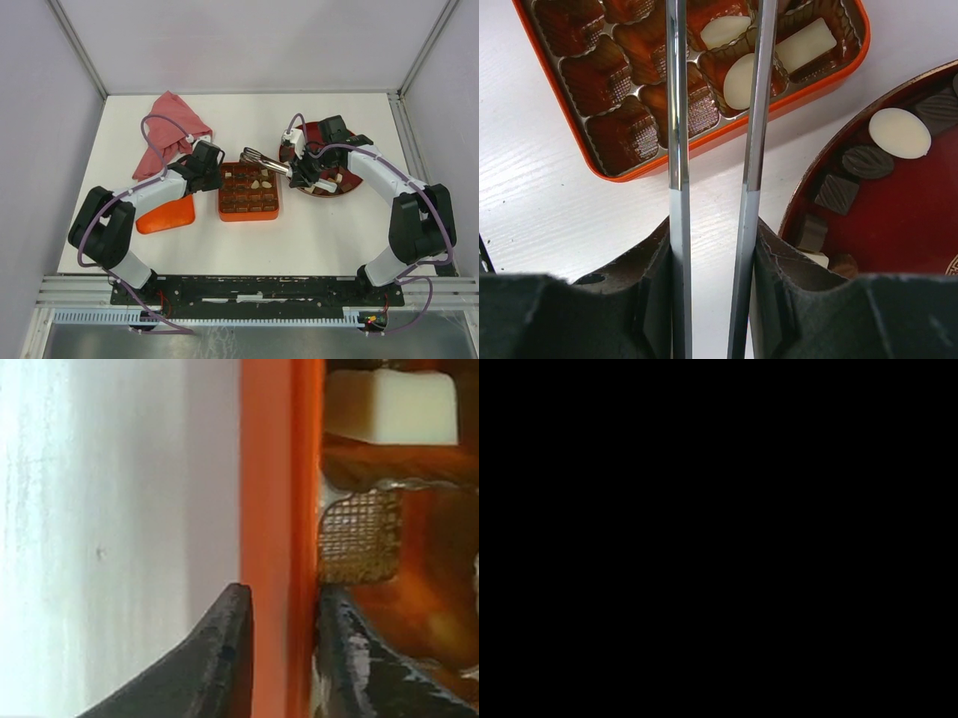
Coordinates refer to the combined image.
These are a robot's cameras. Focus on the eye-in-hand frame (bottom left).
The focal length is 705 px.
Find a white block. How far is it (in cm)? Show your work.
Pixel: (390, 407)
Endpoints: (391, 444), (392, 371)
Size in pixels = √((392 - 391)² + (444 - 371)²) = 73 px
True size ≈ 1.6 cm
Depth = focal length × true size / size in pixels = 705 × 1.6 / 73 = 15.5 cm
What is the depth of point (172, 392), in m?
0.175
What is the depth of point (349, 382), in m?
0.157
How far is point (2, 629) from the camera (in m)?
0.179
